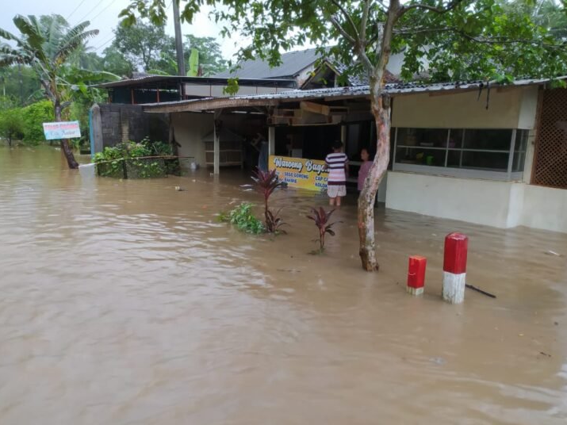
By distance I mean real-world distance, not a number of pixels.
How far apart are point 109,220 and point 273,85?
47.6 feet

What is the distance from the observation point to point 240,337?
426 centimetres

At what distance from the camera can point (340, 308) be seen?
195 inches

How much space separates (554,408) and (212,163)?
17.5 m

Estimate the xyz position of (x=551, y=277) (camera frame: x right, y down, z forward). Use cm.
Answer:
(365, 89, 610)

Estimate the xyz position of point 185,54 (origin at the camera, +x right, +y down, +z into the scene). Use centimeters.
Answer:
(-967, -1556, 4407)

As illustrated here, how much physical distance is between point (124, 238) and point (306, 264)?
331 centimetres

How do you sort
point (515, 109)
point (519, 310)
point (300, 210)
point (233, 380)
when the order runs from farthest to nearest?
point (300, 210)
point (515, 109)
point (519, 310)
point (233, 380)

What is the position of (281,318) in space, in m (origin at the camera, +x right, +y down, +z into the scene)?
(-0.02, 1.11, 4.70)

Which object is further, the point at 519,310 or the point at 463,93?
the point at 463,93

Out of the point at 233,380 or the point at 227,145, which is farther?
the point at 227,145

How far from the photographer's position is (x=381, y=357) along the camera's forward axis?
3.92 meters

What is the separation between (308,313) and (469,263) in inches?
121

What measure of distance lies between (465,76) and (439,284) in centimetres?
575

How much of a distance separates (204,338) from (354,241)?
421 centimetres

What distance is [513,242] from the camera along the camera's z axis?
309 inches

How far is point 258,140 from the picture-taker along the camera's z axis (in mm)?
19091

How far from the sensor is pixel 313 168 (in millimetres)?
13174

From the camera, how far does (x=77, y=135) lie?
687 inches

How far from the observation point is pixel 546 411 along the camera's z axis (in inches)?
125

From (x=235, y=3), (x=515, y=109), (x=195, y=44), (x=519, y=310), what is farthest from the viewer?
(x=195, y=44)

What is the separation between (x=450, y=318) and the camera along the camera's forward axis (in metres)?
4.71

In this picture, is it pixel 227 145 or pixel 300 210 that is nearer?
pixel 300 210
